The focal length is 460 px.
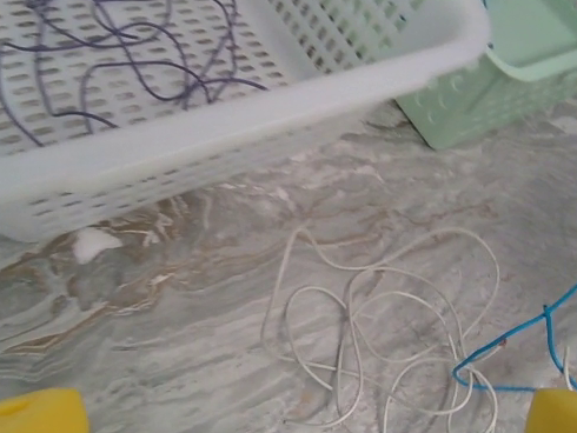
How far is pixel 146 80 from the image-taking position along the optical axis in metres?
0.276

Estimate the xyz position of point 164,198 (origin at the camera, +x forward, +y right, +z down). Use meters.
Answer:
(0.239, -0.064, -0.009)

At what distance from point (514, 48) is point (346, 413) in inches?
13.43

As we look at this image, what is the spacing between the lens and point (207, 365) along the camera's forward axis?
212mm

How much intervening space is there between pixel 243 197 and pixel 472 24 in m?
0.142

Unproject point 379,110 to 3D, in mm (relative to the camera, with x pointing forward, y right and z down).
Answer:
(322, 63, -73)

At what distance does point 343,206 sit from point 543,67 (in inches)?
5.20

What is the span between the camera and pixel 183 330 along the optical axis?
0.714 ft

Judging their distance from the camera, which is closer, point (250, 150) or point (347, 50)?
point (250, 150)

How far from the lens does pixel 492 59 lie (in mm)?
242

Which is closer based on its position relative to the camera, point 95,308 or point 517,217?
point 95,308

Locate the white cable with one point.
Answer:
[386,335]

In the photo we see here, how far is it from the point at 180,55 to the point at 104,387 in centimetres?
19.8

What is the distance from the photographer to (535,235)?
301 millimetres

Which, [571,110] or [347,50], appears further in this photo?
[571,110]

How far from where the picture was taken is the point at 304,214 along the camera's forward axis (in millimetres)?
265

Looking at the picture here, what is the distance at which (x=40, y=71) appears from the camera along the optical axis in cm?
26.2

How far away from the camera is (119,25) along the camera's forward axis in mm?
292
